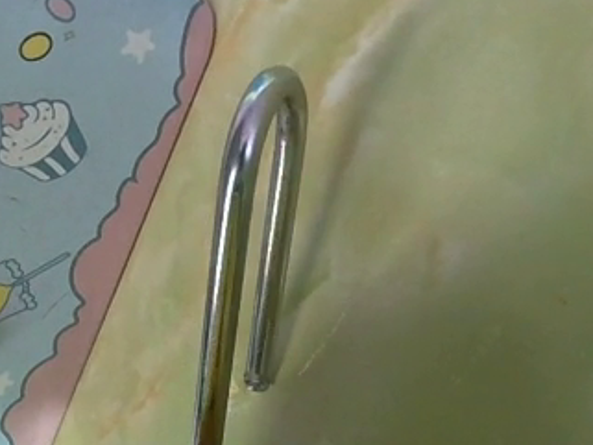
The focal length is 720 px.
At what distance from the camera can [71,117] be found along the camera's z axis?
0.138 m

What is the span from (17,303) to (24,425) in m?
0.038

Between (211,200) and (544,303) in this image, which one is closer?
(544,303)

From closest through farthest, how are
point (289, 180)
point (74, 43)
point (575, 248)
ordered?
point (575, 248), point (289, 180), point (74, 43)

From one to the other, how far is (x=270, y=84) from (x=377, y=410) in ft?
0.150

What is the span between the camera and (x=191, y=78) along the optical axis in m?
0.149

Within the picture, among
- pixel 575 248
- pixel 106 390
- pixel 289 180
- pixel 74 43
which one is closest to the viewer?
pixel 575 248

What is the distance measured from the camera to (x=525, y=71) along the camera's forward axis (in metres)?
0.091

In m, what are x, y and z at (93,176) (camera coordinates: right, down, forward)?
(-0.043, -0.010, 0.147)

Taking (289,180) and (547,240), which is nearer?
(547,240)

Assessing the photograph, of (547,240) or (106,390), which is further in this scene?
(106,390)

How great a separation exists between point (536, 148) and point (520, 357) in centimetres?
2.4

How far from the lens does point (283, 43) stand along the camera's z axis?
0.426 feet

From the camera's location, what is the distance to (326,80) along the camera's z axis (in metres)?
0.120

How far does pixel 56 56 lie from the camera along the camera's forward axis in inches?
5.15

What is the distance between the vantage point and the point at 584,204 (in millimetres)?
82

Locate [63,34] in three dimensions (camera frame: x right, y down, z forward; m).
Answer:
(-0.043, -0.035, 0.130)

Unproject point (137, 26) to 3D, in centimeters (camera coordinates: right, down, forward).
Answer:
(-3.1, -3.8, 13.8)

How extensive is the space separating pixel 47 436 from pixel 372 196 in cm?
11.7

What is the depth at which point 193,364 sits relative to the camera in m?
0.135

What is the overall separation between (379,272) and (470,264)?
0.049 ft

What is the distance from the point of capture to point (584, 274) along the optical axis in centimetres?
8.1

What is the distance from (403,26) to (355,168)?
0.022 meters
